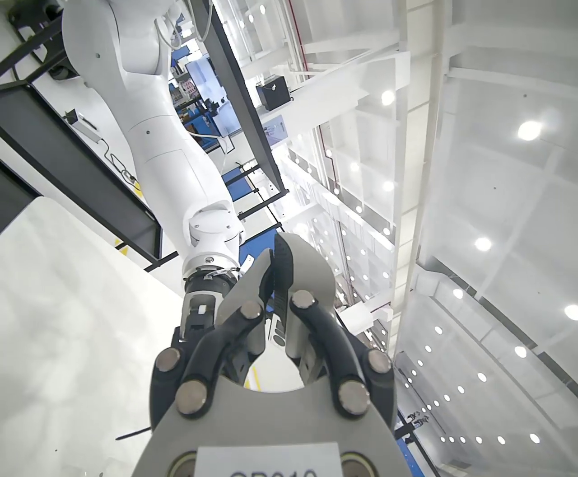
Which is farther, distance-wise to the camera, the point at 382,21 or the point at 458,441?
the point at 458,441

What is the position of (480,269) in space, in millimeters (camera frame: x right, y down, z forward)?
(2735, 430, 2901)

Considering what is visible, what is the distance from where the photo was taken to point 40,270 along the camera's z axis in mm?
298

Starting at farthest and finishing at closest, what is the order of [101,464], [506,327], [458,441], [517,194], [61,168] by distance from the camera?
1. [458,441]
2. [506,327]
3. [517,194]
4. [61,168]
5. [101,464]

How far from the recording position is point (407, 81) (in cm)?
241.5

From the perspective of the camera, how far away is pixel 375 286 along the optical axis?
5523 mm

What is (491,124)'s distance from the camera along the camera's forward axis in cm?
210.5

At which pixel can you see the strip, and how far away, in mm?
(132, 434), 304 mm

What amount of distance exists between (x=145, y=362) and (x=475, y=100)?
337.5 centimetres

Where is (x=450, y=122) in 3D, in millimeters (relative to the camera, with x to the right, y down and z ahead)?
(2015, -1399, 2479)

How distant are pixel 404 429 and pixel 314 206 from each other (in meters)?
4.68

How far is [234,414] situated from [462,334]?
507.8 cm

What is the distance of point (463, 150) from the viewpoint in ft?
8.14

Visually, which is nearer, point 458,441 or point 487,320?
point 487,320

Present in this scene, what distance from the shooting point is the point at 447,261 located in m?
3.38

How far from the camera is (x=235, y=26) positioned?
3948mm

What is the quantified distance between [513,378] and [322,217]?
453.8 cm

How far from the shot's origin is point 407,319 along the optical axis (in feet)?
16.64
